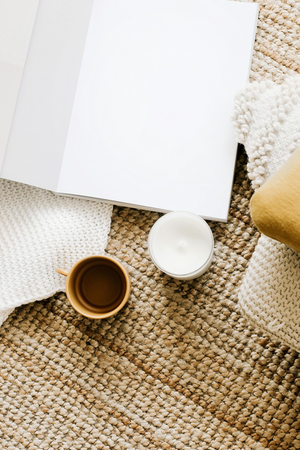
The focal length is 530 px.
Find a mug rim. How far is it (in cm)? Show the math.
Position in the image: (125, 294)
Edge pixels: (79, 259), (119, 310)
Apparent size = sqrt((119 - 79)^2 + (310 - 259)^2) = 65 px
True size ≈ 7.9 cm
Distance = focal length * true size / apparent size = 530 * 7.9 / 65 = 64.4 cm
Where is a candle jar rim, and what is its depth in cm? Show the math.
Position in the image: (191, 273)
Edge pixels: (161, 216), (197, 276)
Apparent size = sqrt((197 - 161)^2 + (276 - 216)^2) = 70 px
True size ≈ 8.4 cm
Distance = focal length * true size / apparent size = 530 * 8.4 / 70 = 63.6 cm
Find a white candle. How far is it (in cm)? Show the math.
Position in the image: (181, 245)
Edge pixels: (164, 215), (199, 276)
Apparent size = sqrt((199 - 164)^2 + (276 - 215)^2) = 70 px
True size ≈ 8.4 cm
Distance = focal length * true size / apparent size = 530 * 8.4 / 70 = 63.6 cm
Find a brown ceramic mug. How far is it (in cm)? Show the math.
Position in the image: (97, 286)
Edge pixels: (55, 270), (129, 295)
Apparent size = sqrt((129 - 55)^2 + (295 - 270)^2) = 78 px
True size ≈ 9.7 cm
Distance = focal length * true size / apparent size = 530 * 9.7 / 78 = 65.9 cm
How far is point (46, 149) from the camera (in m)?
0.658
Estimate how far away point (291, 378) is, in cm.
65.4
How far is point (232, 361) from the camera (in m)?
0.665
